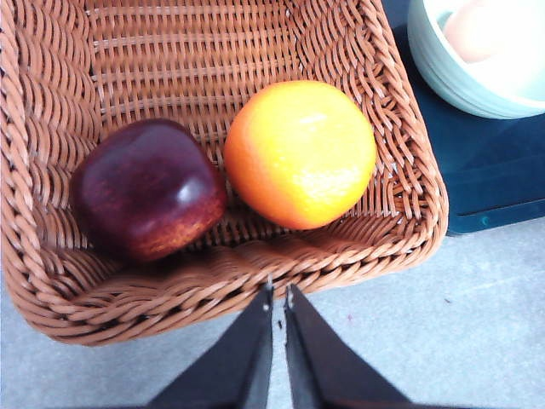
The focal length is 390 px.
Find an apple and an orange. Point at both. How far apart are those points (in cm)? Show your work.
Apple: at (148, 193), depth ≈ 15.7 cm
Orange: at (300, 153), depth ≈ 17.6 cm
Gap across the image ≈ 6.5 cm
Depth gap = 17.6 - 15.7 = 1.9 cm
Total distance = sqrt(gap across the image^2 + depth gap^2) = sqrt(6.5^2 + 1.9^2) = 6.8 cm
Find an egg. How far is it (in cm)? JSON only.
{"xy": [478, 30], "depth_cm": 30.4}
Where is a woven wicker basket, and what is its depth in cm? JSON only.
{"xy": [89, 67], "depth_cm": 22.6}
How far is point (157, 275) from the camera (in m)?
0.18
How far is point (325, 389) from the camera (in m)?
0.07
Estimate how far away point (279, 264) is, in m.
0.17
